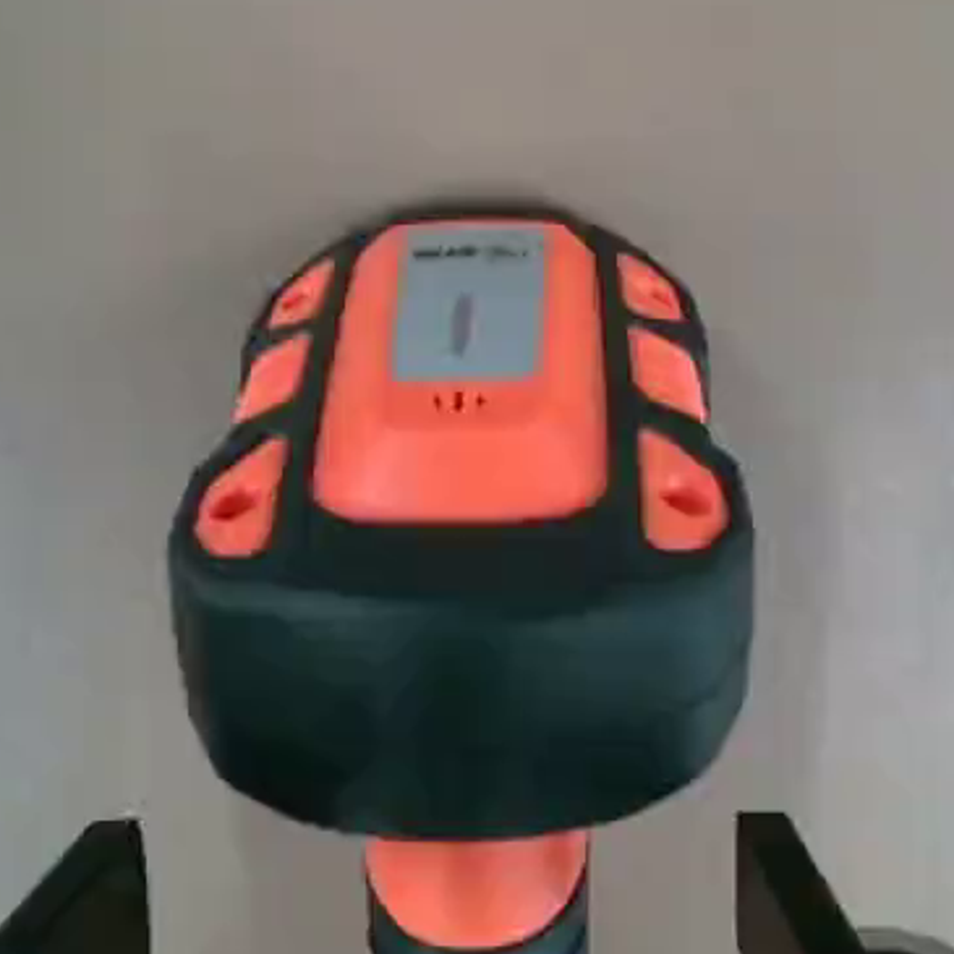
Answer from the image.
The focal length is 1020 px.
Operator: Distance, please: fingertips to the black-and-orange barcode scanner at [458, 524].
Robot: Something like 2.6 in.
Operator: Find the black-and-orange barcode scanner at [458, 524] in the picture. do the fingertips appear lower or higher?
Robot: The fingertips are lower in the picture.
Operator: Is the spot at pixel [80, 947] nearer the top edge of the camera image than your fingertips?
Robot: No.
